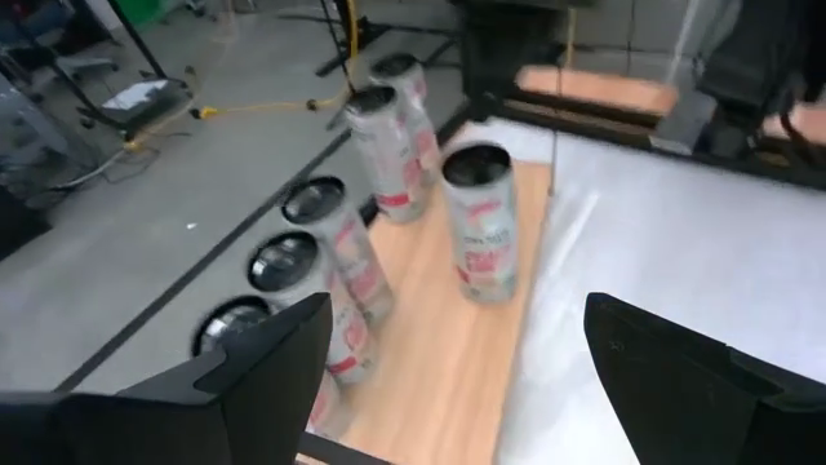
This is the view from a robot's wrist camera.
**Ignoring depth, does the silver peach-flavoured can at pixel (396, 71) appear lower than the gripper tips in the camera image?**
No.

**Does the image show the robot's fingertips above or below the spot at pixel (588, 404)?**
Above.

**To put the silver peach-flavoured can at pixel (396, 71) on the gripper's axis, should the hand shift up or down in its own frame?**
Up.

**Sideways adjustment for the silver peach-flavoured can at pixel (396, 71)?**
Left by 3.3 centimeters.

